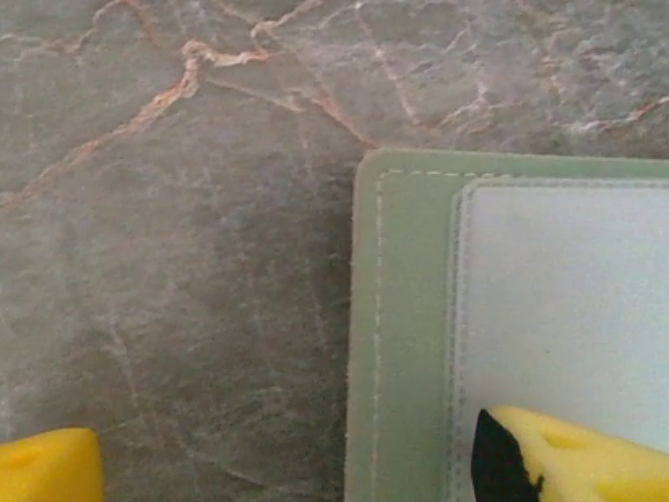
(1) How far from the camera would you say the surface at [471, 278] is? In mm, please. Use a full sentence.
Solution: The range from the camera to the surface at [471, 278] is 100 millimeters.
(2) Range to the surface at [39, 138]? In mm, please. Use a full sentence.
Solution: The estimated depth of the surface at [39, 138] from the camera is 103 millimeters.
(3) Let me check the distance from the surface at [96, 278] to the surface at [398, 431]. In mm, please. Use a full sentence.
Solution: The real-world distance between the surface at [96, 278] and the surface at [398, 431] is approximately 56 millimeters.
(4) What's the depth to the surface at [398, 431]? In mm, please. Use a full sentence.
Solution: Along the camera's viewing axis, the surface at [398, 431] is 105 millimeters out.
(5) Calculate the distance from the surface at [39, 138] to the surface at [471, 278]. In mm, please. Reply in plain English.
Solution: Straight-line distance, the surface at [39, 138] to the surface at [471, 278]: 74 millimeters.
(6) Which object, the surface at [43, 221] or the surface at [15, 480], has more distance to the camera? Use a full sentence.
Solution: Of the surface at [43, 221] and the surface at [15, 480], the more remote from the camera is the surface at [43, 221].
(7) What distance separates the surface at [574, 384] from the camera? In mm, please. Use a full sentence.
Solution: The image puts the surface at [574, 384] at a depth of 103 millimeters.
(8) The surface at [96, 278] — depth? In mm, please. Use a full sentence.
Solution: Seen from the camera, the surface at [96, 278] lies at a depth of 105 millimeters.
